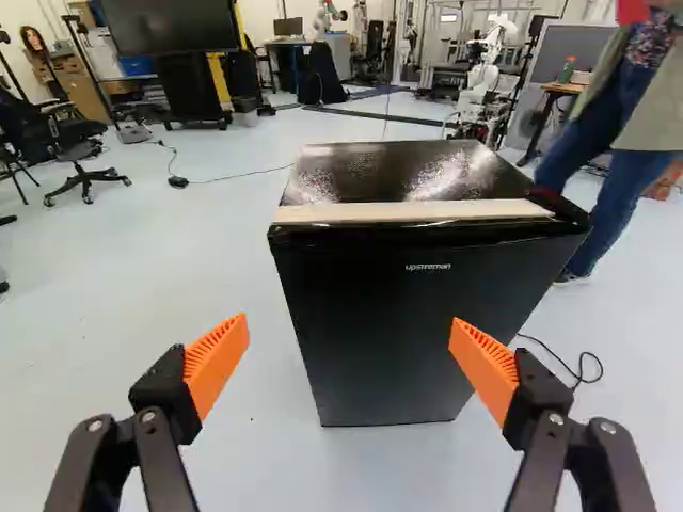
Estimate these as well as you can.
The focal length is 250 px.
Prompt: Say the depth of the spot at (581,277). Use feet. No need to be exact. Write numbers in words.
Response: five feet

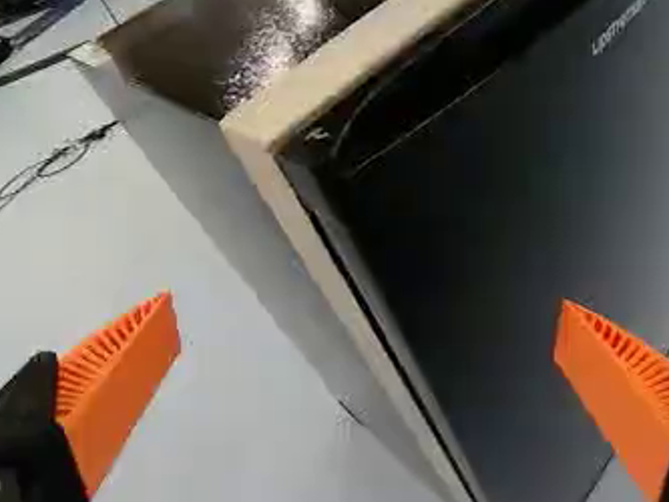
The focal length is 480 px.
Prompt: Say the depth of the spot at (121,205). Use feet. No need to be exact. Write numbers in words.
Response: six feet

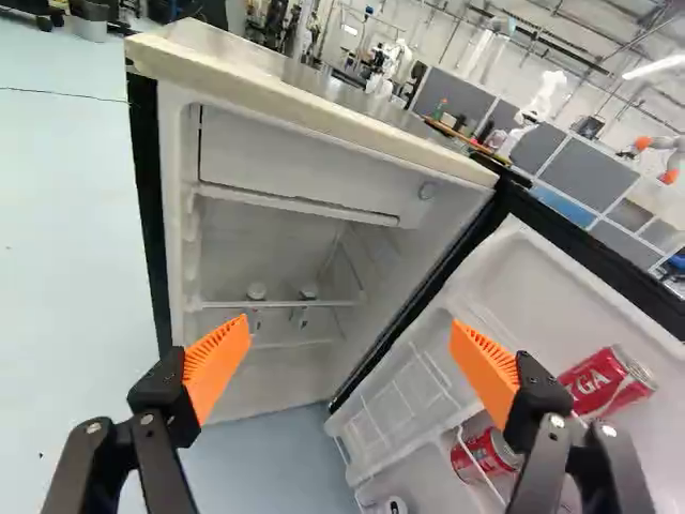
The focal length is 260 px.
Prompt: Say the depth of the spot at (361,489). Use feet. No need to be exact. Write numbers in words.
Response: two feet

